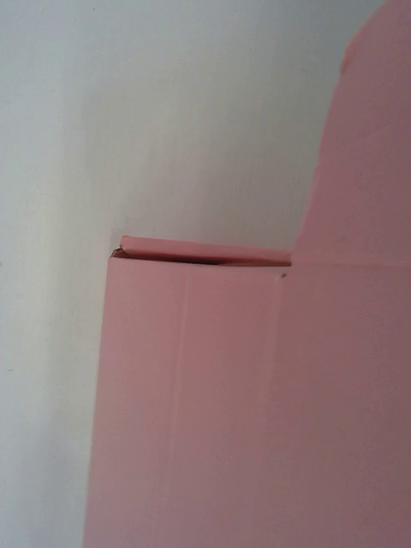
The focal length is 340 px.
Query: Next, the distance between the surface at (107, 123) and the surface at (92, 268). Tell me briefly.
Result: Approximately 3.0 in.
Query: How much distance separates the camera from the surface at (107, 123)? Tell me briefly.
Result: 6.8 in.
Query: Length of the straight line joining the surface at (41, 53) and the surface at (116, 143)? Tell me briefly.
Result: roughly 3.1 in
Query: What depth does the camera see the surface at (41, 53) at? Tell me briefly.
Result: 7.5 in from the camera.
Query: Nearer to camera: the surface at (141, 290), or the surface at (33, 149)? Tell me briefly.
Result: Looks like the surface at (141, 290).
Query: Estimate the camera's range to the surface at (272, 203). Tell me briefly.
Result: About 5.6 in.
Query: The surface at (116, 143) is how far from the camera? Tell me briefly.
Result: Roughly 6.7 in from the viewpoint.
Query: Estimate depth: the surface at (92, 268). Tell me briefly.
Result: Around 7.0 in.
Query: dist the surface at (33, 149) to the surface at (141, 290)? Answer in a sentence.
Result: The distance is about 4.3 in.
